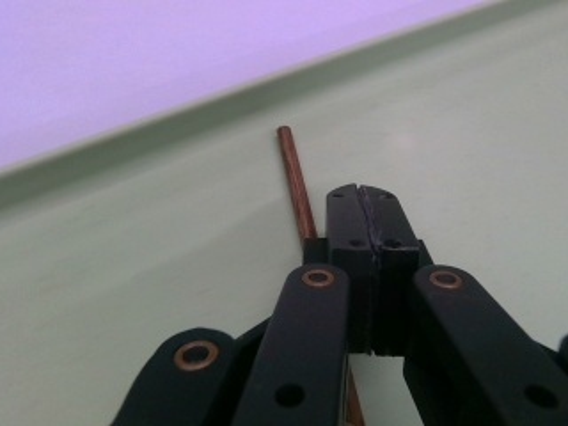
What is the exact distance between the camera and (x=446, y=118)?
0.13 meters

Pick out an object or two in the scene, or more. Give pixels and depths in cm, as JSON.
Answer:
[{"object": "thin brown chopstick", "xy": [293, 178], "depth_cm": 11.5}, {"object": "tray", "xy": [121, 267], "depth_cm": 10.2}]

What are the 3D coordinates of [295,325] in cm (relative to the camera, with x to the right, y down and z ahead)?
(0.2, 1.7, 6.0)

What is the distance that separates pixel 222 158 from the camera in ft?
0.38

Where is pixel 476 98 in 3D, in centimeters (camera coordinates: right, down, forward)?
(7.2, -4.3, 13.7)

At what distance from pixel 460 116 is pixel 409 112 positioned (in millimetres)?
20

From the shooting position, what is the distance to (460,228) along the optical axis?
0.378 ft

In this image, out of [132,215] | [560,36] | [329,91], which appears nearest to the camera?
[132,215]

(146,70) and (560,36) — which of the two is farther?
(560,36)

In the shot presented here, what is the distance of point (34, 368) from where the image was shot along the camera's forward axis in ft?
0.30

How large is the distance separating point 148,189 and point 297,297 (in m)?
0.06

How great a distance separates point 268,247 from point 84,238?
0.05 m

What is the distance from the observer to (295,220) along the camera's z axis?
0.365 feet

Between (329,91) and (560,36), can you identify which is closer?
(329,91)

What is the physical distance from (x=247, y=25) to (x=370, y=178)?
7.7cm

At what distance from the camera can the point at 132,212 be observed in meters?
0.11

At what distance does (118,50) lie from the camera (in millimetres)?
135

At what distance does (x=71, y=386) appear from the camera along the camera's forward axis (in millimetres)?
91
